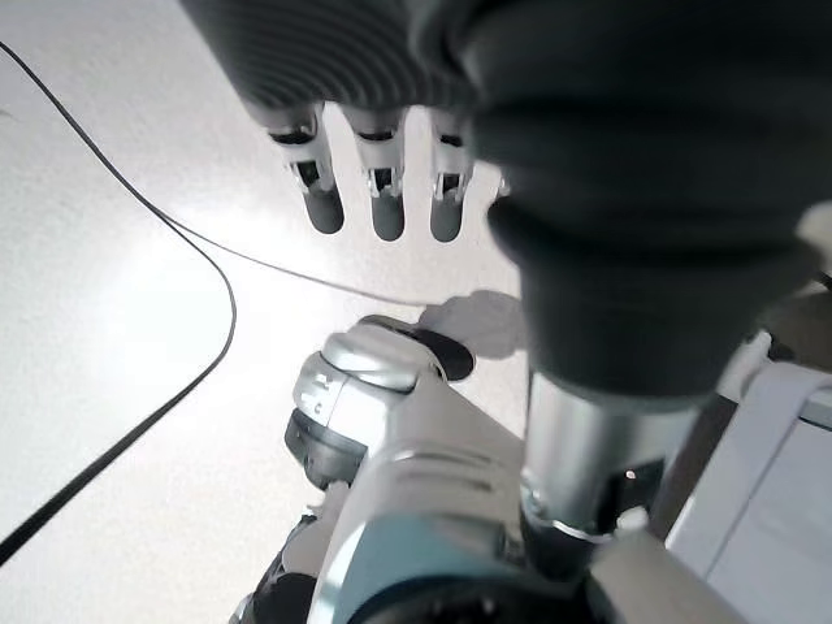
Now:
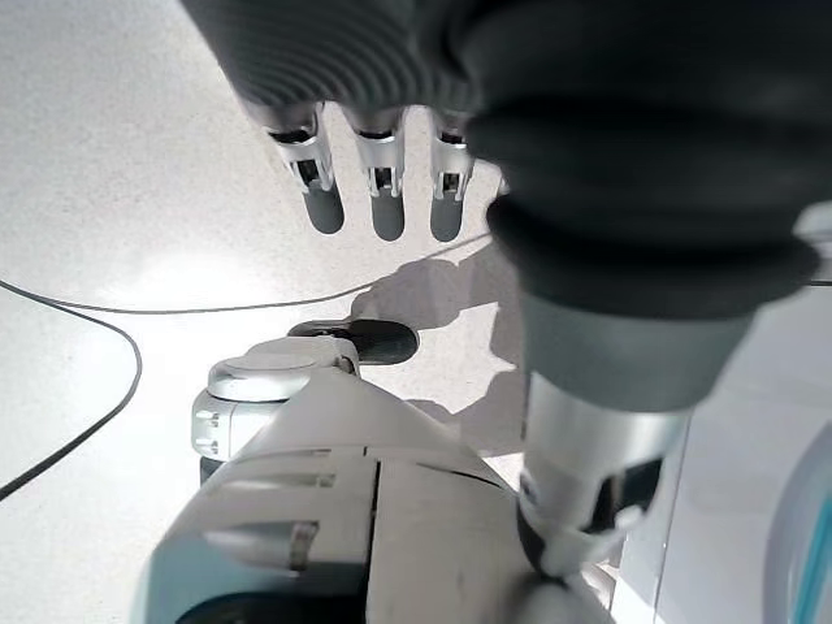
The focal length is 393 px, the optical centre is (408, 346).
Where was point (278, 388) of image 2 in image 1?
[386, 375]
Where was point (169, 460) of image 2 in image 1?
[209, 397]
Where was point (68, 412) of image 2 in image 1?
[137, 321]
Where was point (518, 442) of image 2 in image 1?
hidden
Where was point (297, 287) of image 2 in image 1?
[380, 280]
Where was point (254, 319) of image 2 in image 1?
[332, 295]
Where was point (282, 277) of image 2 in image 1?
[371, 266]
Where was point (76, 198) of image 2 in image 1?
[218, 135]
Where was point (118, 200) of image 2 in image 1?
[254, 150]
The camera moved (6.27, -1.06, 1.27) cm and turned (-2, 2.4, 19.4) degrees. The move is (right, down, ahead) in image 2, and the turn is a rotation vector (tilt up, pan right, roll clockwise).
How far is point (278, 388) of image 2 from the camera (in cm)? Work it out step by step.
In image 1: (386, 375)
Lens distortion: small
Without the rotation = (386, 375) rotated by (2, -2.4, -19.4) degrees = (378, 370)
Shift in x = 378 - 278 = 100 px
Pixels from centre = 378 - 408 = -30 px
Depth = (focal length * move right - pixels from centre * move ahead) / shift = (393 * 6.27 - (-30) * 1.27) / 100 = (2464.11 - (-38.1)) / 100 = 2502.21 / 100 = 25.0 cm
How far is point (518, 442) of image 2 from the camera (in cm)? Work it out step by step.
In image 1: hidden, so can't triangulate
Estimated depth ≈ 70.4 cm
